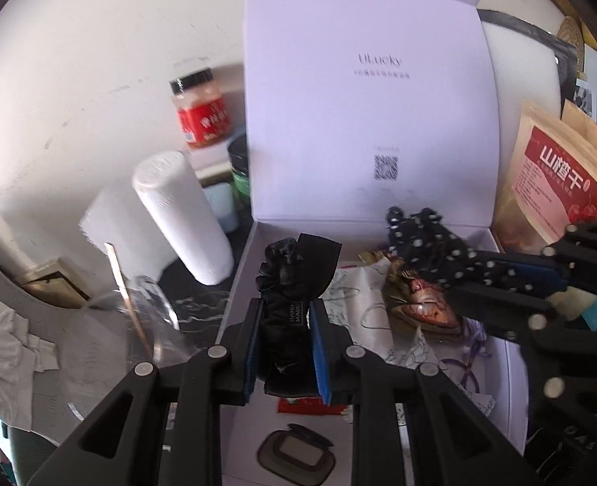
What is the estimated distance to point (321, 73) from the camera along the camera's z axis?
0.15 metres

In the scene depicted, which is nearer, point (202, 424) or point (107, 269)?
point (202, 424)

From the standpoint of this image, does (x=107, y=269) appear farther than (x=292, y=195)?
Yes

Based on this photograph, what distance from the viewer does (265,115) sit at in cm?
16.8

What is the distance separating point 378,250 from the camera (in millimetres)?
199

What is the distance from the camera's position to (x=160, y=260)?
236 mm

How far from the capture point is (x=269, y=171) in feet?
0.60

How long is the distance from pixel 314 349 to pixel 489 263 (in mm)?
85

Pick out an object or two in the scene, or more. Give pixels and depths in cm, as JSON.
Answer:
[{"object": "black scrunchie", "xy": [290, 299], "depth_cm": 11.8}, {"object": "paper roll", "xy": [183, 215], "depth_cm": 16.7}, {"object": "open lilac gift box", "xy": [370, 100], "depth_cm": 15.1}]

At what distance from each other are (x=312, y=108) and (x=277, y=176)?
0.06m

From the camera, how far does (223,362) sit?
0.07 meters

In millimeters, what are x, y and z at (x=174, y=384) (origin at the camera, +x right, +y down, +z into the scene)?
(-39, 46, 62)

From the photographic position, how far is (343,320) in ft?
0.48

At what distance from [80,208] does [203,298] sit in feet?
1.31

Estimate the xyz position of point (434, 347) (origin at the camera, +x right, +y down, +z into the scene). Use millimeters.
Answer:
(107, 82, 156)

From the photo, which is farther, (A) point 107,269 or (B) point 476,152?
(A) point 107,269

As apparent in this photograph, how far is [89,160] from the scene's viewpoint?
11.70 inches

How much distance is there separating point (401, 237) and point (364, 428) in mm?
81
